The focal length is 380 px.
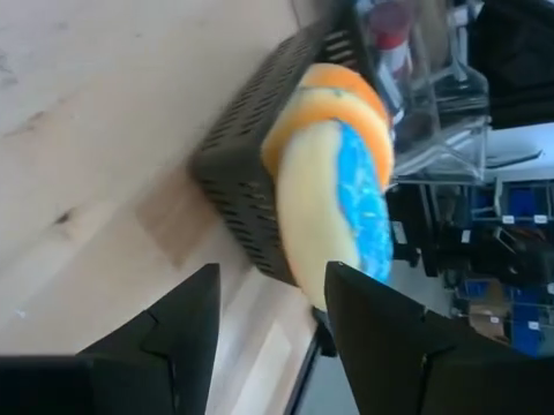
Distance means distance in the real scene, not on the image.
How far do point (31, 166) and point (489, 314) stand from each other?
601.7cm

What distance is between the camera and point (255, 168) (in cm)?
15.1

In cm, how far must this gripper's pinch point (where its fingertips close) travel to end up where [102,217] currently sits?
7.9

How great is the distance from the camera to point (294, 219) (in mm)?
140

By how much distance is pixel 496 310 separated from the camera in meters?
5.149

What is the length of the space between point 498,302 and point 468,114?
5576mm

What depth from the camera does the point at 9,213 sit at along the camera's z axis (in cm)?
11.4

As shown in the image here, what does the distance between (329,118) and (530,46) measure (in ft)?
1.053

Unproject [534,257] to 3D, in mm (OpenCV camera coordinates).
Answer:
(356, 70, 548)

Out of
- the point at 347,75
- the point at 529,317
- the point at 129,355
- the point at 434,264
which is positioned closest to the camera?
the point at 129,355

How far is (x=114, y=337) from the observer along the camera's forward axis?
6.1cm

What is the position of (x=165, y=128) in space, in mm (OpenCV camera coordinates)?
(-53, -37, 172)

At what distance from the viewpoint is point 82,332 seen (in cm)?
13.4

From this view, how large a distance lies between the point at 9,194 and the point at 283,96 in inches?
4.63

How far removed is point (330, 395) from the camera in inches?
12.47

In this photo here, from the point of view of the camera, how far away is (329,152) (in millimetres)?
142

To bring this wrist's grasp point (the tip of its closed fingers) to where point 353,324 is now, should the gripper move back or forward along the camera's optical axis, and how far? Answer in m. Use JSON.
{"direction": "back", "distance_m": 0.023}

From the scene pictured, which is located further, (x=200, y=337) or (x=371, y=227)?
(x=371, y=227)

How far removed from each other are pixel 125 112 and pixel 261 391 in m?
0.183

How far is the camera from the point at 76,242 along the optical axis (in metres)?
0.133

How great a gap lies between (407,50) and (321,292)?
29.7cm

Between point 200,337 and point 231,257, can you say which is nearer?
point 200,337

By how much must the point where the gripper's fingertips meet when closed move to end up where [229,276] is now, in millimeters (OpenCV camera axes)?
(-27, 18, 99)

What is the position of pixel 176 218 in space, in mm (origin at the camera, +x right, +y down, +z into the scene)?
(-49, 5, 176)

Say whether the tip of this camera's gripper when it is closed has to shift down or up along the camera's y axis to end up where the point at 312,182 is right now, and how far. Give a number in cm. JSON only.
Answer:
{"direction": "up", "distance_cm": 2.9}

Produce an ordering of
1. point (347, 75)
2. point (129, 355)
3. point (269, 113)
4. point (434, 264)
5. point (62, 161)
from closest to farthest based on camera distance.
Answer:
point (129, 355) < point (62, 161) < point (269, 113) < point (347, 75) < point (434, 264)
